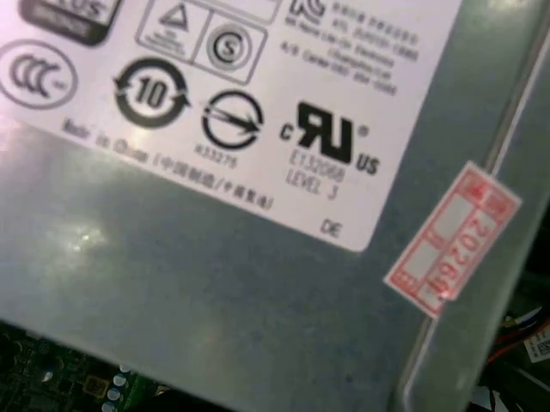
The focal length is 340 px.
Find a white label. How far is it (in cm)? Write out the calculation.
Position in the image: (284, 118)
Opposite edges: (33, 125), (413, 125)
Span in the image = 413 - 33 = 380 px
True span ≈ 3.7 cm
Depth = focal length × true span / span in the image = 340 × 3.7 / 380 = 3.3 cm
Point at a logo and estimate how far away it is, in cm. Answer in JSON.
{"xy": [39, 79], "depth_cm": 3.3}
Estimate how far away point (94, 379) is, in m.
0.166
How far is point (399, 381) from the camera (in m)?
0.034
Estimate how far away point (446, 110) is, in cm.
3.4
